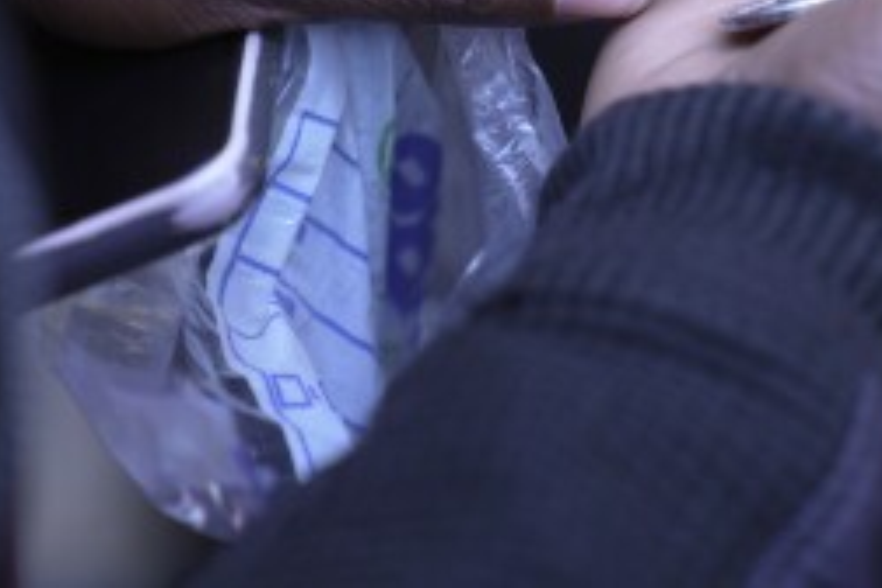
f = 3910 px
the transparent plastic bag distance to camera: 697mm
